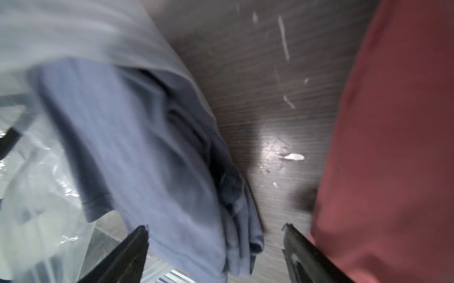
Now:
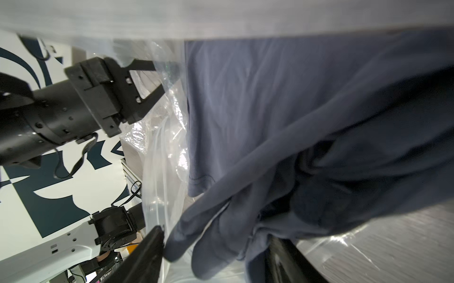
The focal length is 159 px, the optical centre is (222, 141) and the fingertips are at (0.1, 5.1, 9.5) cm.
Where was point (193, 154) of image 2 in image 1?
[79, 178]
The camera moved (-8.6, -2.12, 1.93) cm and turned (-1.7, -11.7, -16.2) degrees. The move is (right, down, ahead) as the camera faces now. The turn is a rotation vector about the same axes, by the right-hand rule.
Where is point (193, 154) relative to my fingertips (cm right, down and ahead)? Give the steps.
Same point in image 1: (79, 178)
Lens distortion: small
Corrected for the turn = (79, 178) rotated by (1.7, 11.7, 16.2) degrees = (126, 137)
Shift in x = 126 - 193 = -67 px
Pixels from centre = 126 - 222 = -96 px
Depth = (focal length * move right - pixels from centre * move ahead) / shift = (159 * (-8.6) - (-96) * 1.93) / (-67) = (-1367.4 - (-185.28)) / (-67) = -1182.12 / (-67) = 17.6 cm
Right of the camera = (x - centre x) * depth / focal length = (193 - 222) * 17.6 / 159 = -3.2 cm
Down from the camera = (y - centre y) * depth / focal length = (154 - 141) * 17.6 / 159 = 1.4 cm
Offset = (right, down, depth) - fingertips = (-3.2, 1.4, 17.6) - (0.1, 5.1, 9.5) = (-3.3, -3.7, 8.1) cm
Would closing now pinch that exact spot? no
